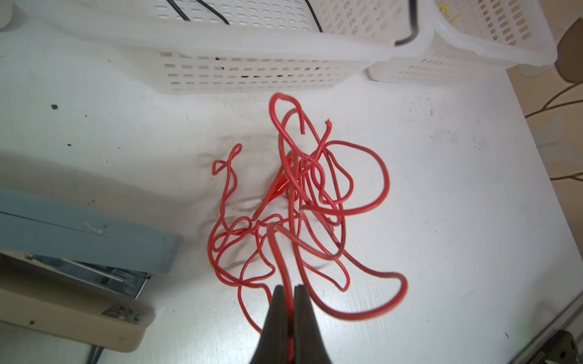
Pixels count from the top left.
Question: Find which of the point at (479, 222) and the baskets at (252, 41) lies farther from the camera.
Answer: The point at (479, 222)

Question: Along the viewing direction, how far away is the point at (230, 169)?
Answer: 19.3 cm

Question: Could you estimate how far the point at (440, 188) is from the camera?
Answer: 29.0 cm

Question: In this picture, how far from the camera is the point at (445, 95)?
Answer: 34.1 cm

Question: depth of the point at (467, 152)
Answer: 32.9 cm

Question: Please give distance of the point at (178, 196) from the baskets at (252, 41).
Answer: 13.0 cm

